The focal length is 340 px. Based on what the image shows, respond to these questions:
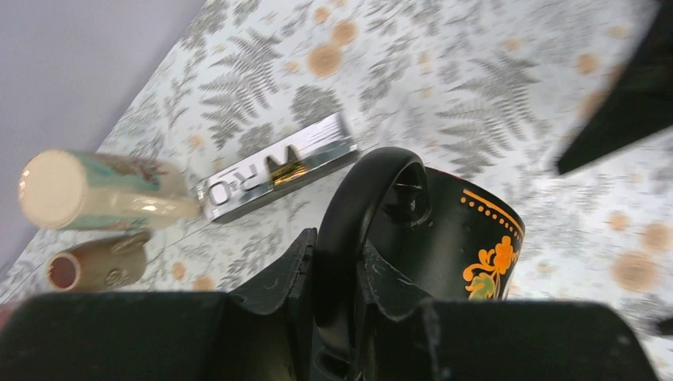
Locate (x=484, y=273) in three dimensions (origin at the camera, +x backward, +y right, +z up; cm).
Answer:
(-15.0, 6.5, -3.5)

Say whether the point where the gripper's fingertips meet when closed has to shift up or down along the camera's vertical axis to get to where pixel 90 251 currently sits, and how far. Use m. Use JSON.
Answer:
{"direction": "down", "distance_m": 0.045}

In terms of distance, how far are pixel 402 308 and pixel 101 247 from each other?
43.0 centimetres

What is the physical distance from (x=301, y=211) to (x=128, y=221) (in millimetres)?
187

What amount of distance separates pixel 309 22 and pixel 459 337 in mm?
453

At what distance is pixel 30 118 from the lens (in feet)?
1.209

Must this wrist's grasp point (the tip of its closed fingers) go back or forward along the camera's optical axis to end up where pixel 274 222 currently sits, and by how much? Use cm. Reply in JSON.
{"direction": "forward", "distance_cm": 26.7}

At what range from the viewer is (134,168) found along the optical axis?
363 mm

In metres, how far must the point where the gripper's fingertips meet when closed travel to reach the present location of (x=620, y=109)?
0.148

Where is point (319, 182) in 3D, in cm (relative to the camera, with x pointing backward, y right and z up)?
(-41.0, -2.2, 1.4)

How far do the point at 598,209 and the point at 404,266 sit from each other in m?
0.330

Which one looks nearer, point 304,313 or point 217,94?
point 304,313

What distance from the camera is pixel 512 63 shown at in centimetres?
38.1

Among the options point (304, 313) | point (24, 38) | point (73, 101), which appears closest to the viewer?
point (304, 313)

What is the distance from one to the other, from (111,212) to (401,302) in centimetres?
34.7

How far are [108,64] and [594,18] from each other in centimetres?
55.5

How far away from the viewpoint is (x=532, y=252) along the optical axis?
0.370 m

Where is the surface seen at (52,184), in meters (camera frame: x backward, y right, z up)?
(-0.305, -0.258, 0.009)

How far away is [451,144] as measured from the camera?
0.388 meters

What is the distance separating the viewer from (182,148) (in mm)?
441

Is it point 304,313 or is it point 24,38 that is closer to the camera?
point 304,313

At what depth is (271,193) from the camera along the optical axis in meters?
0.381

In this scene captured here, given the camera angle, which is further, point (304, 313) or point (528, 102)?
point (528, 102)

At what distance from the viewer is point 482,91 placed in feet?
1.263

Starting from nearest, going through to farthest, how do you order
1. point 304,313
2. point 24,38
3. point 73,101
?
1. point 304,313
2. point 24,38
3. point 73,101

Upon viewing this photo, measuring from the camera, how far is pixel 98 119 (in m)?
0.441

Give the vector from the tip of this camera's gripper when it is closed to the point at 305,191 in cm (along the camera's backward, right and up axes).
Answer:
(-26.3, -3.8, 2.2)
